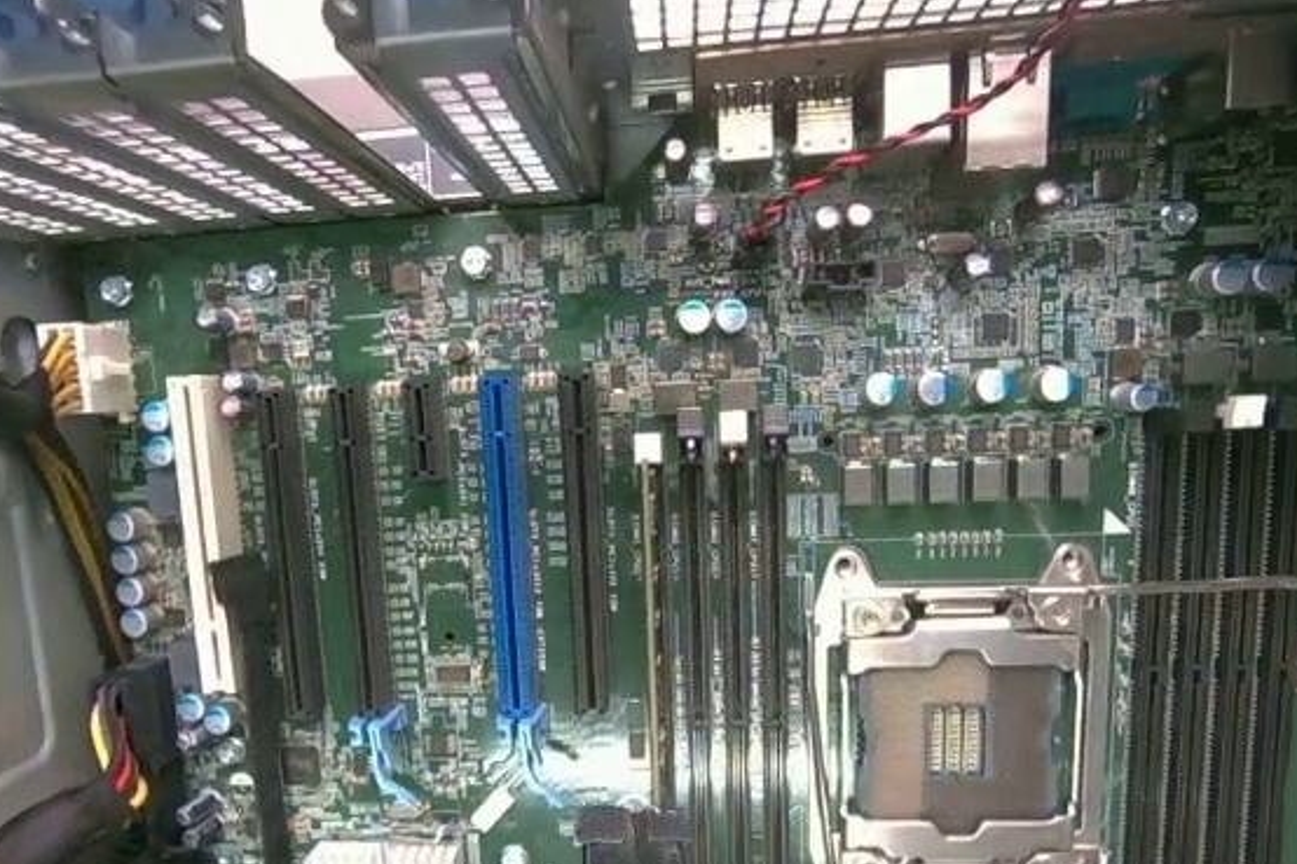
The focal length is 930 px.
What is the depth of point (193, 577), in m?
0.249
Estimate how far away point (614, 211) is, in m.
0.236
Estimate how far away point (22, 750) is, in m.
0.238
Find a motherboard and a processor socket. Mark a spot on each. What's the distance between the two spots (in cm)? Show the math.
Motherboard: at (783, 542), depth ≈ 24.0 cm
Processor socket: at (961, 708), depth ≈ 24.5 cm
Gap across the image ≈ 6.6 cm
Depth gap = 24.5 - 24.0 = 0.5 cm
Total distance = sqrt(gap across the image^2 + depth gap^2) = sqrt(6.6^2 + 0.5^2) = 6.6 cm
